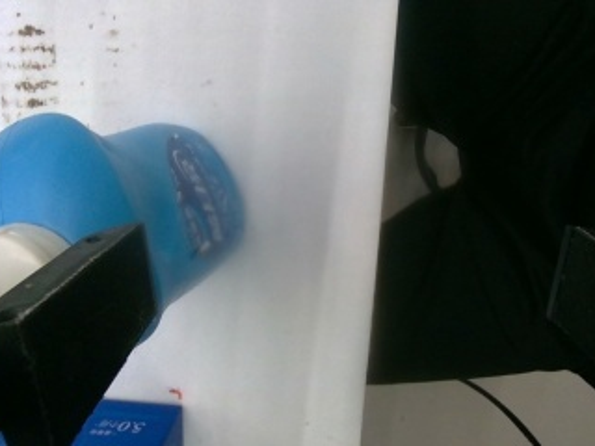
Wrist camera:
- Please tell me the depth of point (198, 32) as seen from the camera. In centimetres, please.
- approximately 26.4 centimetres
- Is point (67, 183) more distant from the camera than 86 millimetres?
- yes
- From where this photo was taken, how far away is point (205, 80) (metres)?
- approximately 0.269 metres
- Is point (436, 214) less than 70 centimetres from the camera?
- yes
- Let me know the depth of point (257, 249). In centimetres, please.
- approximately 28.9 centimetres
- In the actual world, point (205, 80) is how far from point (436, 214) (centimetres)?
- approximately 26.0 centimetres
